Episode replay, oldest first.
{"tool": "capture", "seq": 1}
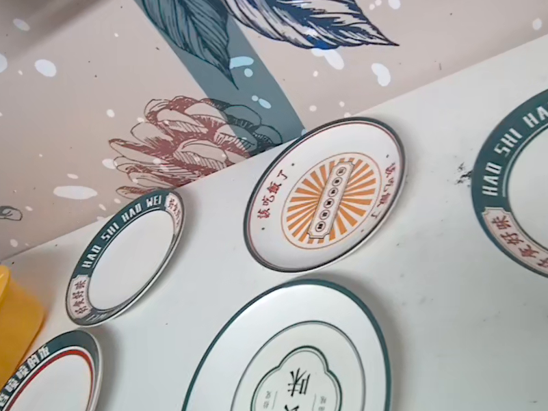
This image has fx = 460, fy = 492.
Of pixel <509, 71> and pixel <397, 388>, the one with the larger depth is pixel <509, 71>.
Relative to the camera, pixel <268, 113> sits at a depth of 56.6 cm.
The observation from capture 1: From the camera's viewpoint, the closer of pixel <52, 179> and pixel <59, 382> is pixel <59, 382>.
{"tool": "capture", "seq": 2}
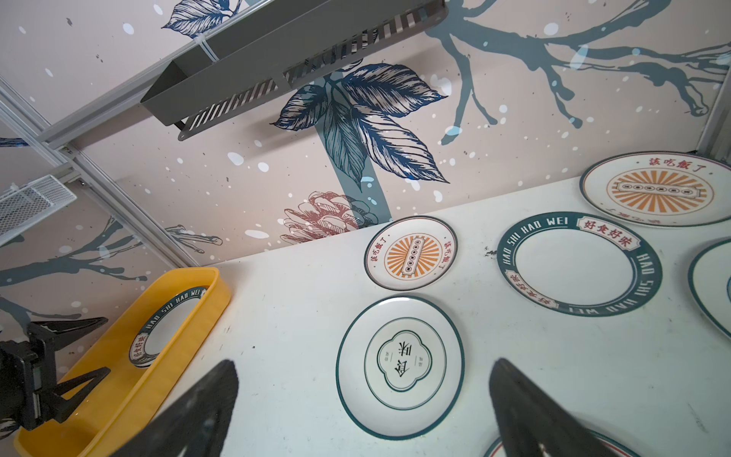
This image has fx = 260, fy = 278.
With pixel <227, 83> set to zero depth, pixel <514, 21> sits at 7.0 cm.
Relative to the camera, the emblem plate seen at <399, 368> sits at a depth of 35.7 cm.
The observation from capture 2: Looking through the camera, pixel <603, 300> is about 32.1 cm away.
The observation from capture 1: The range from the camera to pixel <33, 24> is 53.3 cm.
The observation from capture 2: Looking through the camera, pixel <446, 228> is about 49.4 cm away.
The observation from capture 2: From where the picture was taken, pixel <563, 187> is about 48.1 cm away.
